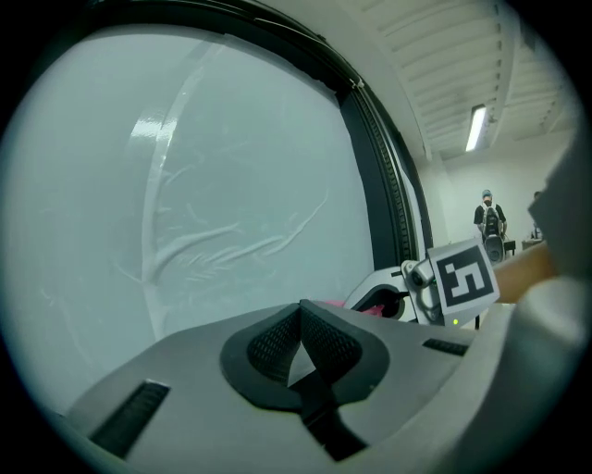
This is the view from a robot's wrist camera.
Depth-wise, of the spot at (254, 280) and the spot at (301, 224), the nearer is the spot at (254, 280).
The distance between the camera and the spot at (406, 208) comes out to 10.8 in.
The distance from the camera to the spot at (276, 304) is 5.7 in.
